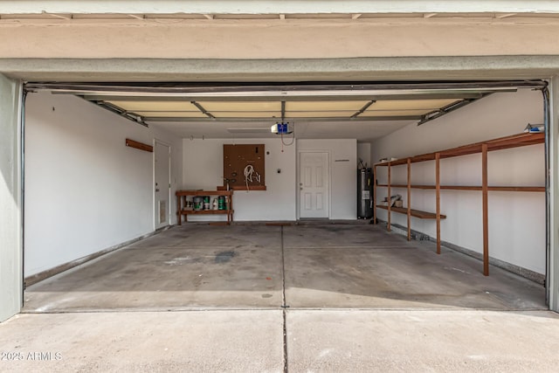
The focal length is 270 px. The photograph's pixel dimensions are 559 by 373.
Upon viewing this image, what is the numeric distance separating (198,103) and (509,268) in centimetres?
454

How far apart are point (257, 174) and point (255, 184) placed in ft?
0.96

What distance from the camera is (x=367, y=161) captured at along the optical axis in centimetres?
857

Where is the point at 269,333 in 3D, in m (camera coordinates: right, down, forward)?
(-0.07, 1.07, 1.99)

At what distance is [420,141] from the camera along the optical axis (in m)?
5.43

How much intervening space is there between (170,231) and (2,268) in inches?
160

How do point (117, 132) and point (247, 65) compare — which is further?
point (117, 132)

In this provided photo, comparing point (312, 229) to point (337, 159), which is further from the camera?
point (337, 159)

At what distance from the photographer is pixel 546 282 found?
2391 mm

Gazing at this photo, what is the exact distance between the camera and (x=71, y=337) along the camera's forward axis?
1953 mm

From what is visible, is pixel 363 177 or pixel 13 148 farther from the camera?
pixel 363 177

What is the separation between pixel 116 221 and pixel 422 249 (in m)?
5.12

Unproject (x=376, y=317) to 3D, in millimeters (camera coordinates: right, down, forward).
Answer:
(792, 1066, 2213)

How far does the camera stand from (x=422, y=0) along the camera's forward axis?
5.64 ft

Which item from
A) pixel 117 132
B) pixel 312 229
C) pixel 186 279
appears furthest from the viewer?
pixel 312 229

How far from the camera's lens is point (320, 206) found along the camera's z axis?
8.01m

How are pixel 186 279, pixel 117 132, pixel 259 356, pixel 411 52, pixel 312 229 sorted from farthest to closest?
pixel 312 229
pixel 117 132
pixel 186 279
pixel 411 52
pixel 259 356

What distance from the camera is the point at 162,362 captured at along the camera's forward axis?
5.50ft

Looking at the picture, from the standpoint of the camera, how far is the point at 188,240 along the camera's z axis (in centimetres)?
531

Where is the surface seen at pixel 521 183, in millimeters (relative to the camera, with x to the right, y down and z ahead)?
(2805, -41, 3158)

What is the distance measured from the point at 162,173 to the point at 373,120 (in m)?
4.79

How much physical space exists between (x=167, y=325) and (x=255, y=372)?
0.91 m

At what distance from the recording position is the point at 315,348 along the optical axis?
180 cm
